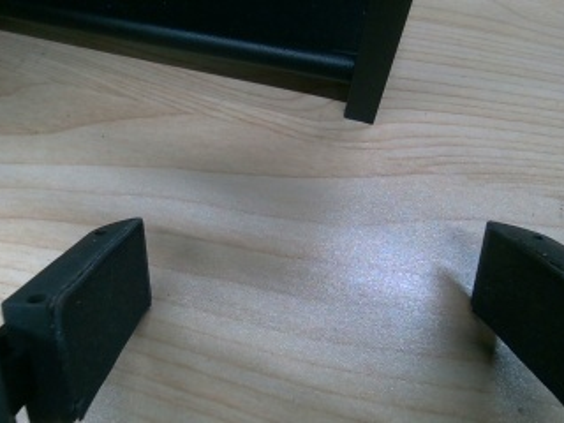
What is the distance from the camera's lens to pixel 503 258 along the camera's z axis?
3.40 inches

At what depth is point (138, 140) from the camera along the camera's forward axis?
0.16 metres

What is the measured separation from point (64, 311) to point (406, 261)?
0.11 meters

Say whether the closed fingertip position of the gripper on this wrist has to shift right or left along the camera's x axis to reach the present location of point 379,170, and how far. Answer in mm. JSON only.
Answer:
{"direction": "right", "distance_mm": 31}

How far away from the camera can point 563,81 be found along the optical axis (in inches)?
6.78

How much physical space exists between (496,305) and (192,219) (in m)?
0.10

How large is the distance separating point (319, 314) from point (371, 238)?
33 mm

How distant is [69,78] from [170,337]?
0.13 metres

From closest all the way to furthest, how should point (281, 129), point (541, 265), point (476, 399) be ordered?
point (541, 265) → point (476, 399) → point (281, 129)

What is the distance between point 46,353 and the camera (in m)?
0.06

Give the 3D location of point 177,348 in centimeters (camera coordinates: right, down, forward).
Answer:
(-3.4, 4.4, 12.3)

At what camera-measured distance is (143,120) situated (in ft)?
0.54

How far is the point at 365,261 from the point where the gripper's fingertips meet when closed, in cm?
3.4

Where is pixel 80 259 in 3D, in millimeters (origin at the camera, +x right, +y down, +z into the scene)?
(-38, 9, 72)

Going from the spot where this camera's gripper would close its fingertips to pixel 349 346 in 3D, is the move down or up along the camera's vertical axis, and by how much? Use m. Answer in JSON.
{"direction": "down", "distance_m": 0.037}

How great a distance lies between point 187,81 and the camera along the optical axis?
0.566 ft

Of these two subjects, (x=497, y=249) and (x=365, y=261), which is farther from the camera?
(x=365, y=261)

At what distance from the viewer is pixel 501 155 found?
6.08 inches

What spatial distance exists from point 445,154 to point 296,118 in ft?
0.20

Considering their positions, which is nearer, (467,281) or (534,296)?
(534,296)

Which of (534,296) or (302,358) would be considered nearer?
(534,296)

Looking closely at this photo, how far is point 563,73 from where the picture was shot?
0.17 metres

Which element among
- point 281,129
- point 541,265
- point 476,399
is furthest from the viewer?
point 281,129

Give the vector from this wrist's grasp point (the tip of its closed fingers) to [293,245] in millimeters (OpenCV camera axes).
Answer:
(-3, 6, 26)

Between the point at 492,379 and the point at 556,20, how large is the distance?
17.9cm

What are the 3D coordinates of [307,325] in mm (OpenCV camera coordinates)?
(8, 37, 126)

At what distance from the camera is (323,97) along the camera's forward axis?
168 mm
